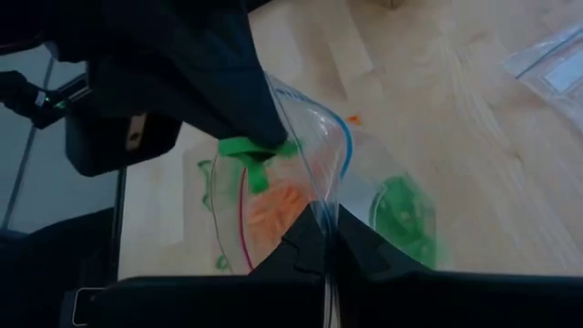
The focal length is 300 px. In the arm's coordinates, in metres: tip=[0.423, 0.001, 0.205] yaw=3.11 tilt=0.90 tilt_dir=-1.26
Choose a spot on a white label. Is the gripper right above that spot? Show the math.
White label: at (566, 74)
Going straight down, the gripper lands at: (389, 276)
Gap right in the picture ≈ 0.186 m
Gap up in the picture ≈ 0.167 m
Picture right, in the arm's axes = (cos(yaw), sin(yaw)) = (cos(3.11), sin(3.11)) = (-1.000, 0.032)
Picture up, in the arm's axes = (-sin(yaw), cos(yaw)) = (-0.032, -1.000)
Move = gap right × picture right + gap up × picture up = 0.186 × (-1.000, 0.032) + 0.167 × (-0.032, -1.000) = (-0.191, -0.161) m
Goal = tip + move = (0.423, 0.001) + (-0.191, -0.161) = (0.232, -0.160) m
Length of the move = √((-0.191)² + (-0.161)²) = 0.250 m
Lined up (within 0.02 m)? 0.250 ≥ 0.02, so no
